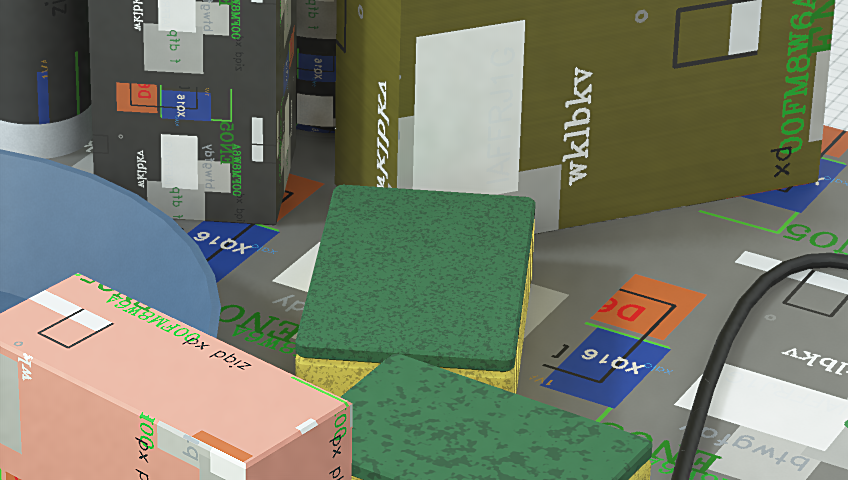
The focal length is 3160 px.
A string stretched from the sponge near <418, 285> to pixel <844, 25> would measure 1.820 metres.
Along the camera's viewing axis, pixel <399, 139> is 1.125 metres out.
Looking through the camera, the sponge near <418, 285> is about 1.072 metres away.
The estimated distance from pixel <845, 66> to pixel <399, 139> is 1.690 metres.
From the viewpoint of this photo, pixel <844, 25> is 2.841 metres away.
